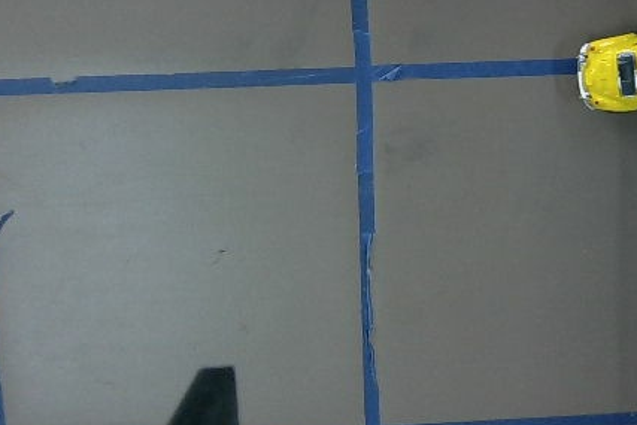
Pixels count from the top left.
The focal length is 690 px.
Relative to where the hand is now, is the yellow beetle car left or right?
Right
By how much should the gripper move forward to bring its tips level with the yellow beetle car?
Around 25.4 cm
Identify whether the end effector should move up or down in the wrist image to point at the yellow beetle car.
Up
